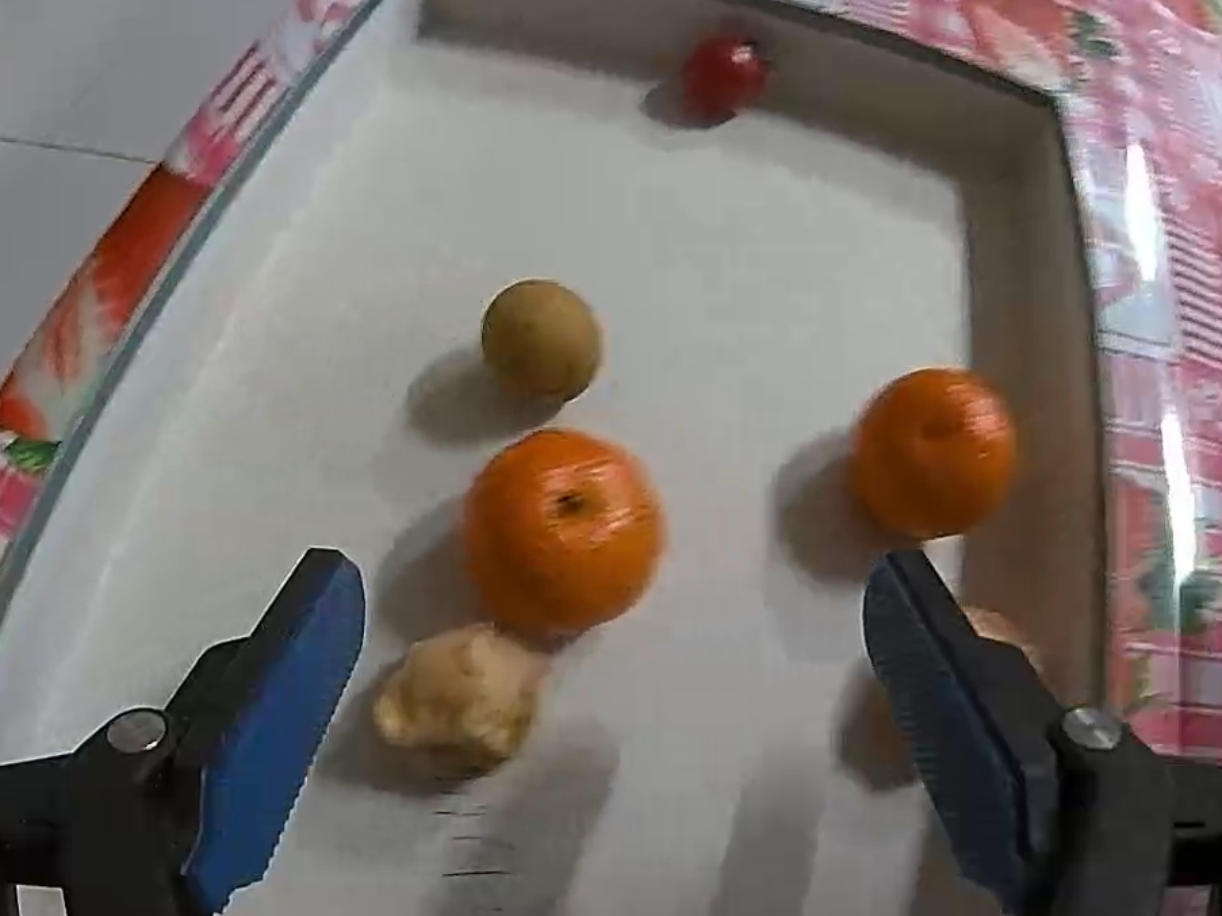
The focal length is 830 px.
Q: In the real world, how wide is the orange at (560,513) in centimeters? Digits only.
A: 4
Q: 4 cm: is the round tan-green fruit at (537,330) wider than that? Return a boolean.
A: False
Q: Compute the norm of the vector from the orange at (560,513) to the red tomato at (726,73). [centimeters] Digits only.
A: 15
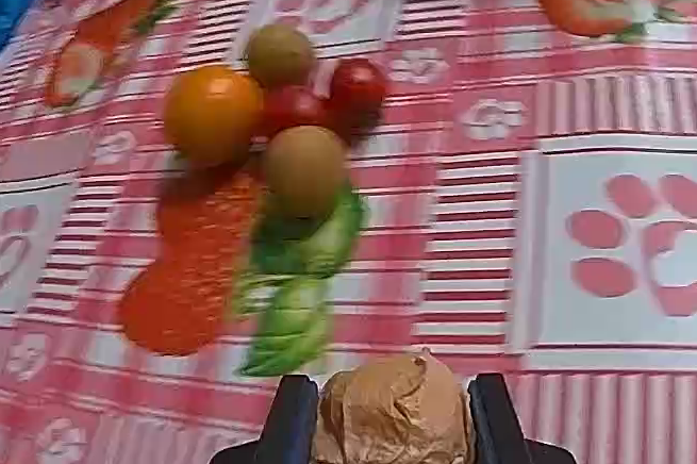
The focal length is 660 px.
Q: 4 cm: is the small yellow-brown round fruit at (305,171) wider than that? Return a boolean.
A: False
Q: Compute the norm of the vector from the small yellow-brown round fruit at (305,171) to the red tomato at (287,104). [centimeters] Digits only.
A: 3
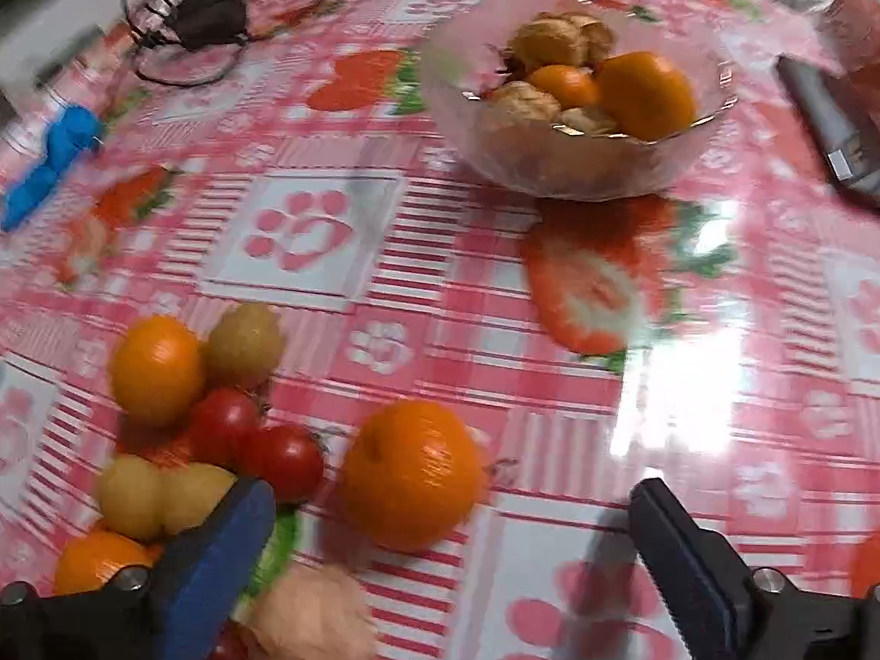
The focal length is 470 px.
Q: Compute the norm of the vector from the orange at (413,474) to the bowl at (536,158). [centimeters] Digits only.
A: 11
